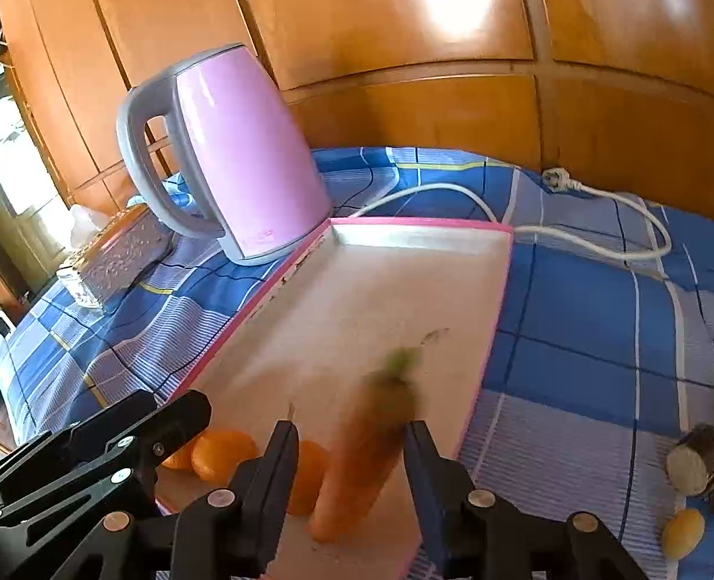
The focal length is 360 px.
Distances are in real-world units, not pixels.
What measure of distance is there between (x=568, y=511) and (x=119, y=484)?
0.643 feet

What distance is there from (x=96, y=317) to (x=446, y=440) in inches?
20.29

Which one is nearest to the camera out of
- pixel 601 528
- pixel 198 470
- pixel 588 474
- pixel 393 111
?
pixel 601 528

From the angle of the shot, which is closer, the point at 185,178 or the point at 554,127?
the point at 185,178

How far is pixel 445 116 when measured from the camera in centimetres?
41.2

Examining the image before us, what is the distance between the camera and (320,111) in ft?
1.60

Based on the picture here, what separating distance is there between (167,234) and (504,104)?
1.722ft

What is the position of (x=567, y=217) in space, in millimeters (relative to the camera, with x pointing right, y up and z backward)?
(216, 81, -321)

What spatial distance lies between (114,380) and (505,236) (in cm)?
38.6

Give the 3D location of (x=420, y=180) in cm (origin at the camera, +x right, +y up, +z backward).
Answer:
(8.2, 14.4, -44.6)

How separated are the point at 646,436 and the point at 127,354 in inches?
18.07

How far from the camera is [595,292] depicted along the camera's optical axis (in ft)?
0.79

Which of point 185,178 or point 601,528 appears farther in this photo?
point 185,178

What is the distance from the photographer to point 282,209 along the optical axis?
360 millimetres

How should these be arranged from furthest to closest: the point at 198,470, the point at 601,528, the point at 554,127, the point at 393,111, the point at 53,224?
the point at 53,224 → the point at 393,111 → the point at 554,127 → the point at 198,470 → the point at 601,528

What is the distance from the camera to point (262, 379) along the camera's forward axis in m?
0.25

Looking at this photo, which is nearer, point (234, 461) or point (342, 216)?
point (234, 461)

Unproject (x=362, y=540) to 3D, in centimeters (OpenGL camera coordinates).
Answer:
(0.3, -12.4, -14.6)

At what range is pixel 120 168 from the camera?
78.5 centimetres

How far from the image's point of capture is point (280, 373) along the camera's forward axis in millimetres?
251

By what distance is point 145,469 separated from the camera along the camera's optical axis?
0.09 metres

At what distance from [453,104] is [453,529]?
45.2cm

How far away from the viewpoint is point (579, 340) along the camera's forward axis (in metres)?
0.22
